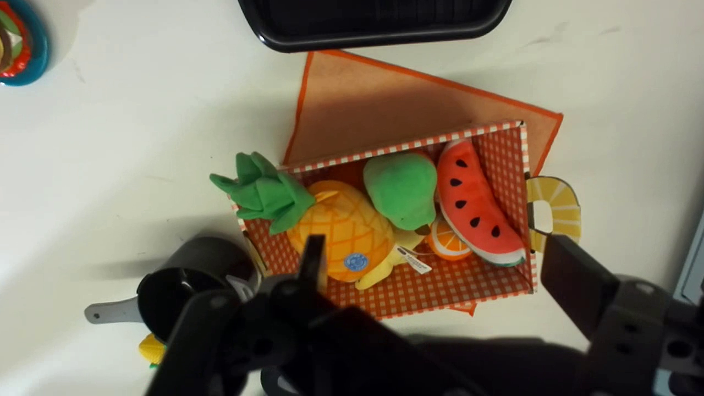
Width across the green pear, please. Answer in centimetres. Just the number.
5.7
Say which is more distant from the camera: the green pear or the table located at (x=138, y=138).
table
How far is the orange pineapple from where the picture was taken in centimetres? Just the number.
34.5
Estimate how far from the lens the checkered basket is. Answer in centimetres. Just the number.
42.4
